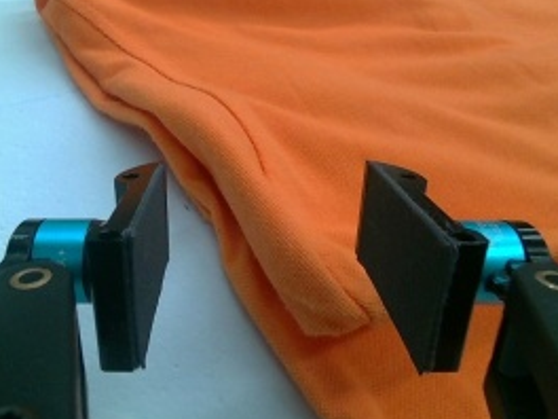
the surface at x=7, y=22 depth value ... 205 mm.
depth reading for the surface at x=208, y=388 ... 124 mm.
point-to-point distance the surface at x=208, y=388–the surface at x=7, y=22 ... 196 mm.
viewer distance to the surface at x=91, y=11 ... 187 mm.
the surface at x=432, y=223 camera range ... 85 mm.
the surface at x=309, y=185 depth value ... 173 mm.
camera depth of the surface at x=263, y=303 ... 136 mm.
